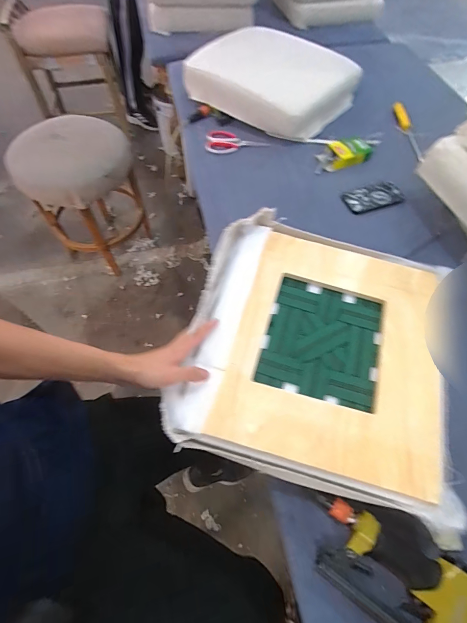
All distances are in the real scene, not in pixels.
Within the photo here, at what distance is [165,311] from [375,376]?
115.3 cm

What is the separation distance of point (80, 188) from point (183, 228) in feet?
2.080

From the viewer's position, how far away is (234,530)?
3.808 ft

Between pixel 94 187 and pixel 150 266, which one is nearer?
pixel 94 187

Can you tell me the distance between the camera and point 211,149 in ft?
3.223

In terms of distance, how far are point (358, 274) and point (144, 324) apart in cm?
112.1

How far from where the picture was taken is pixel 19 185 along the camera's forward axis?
124.3 cm

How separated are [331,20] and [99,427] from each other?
181.3 cm

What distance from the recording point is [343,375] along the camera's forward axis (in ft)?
1.823

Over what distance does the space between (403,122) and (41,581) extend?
134.9cm

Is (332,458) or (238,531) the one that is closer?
(332,458)

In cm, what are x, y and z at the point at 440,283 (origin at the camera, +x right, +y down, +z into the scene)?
(41.6, -5.6, 64.0)

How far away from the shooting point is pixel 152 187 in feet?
6.661

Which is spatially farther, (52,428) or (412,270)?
(412,270)

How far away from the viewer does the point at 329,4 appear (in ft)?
4.446

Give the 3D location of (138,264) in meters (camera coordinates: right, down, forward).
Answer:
(-0.497, -0.244, 1.663)

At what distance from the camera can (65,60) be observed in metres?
1.717

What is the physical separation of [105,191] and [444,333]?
1.198m

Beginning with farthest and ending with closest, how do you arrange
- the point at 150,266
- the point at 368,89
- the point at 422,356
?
1. the point at 150,266
2. the point at 368,89
3. the point at 422,356

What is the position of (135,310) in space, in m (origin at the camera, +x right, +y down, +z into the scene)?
(-0.470, -0.006, 1.537)

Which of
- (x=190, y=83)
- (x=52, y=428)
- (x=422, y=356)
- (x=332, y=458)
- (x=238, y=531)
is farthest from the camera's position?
(x=238, y=531)

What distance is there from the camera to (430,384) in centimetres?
53.7

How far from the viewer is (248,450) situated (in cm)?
48.5
